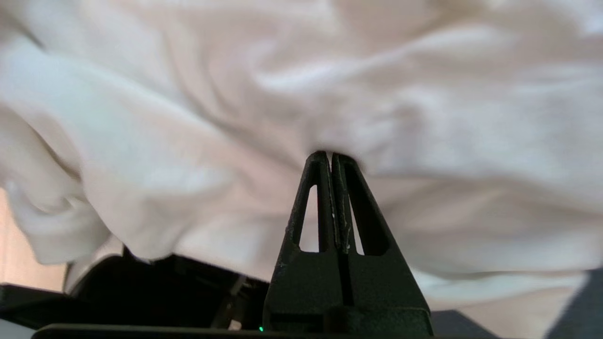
[request] Guess how far the shirt at (235,93) is from the lens. (Unit: cm) Digits only.
[reply] 13
[request] How far into the scene is the point at (120,95), counting from the camera in cm? Digits only.
[reply] 13
[request] Distance, the point at (412,291) to the shirt at (235,93) in cm? Digits only.
[reply] 10
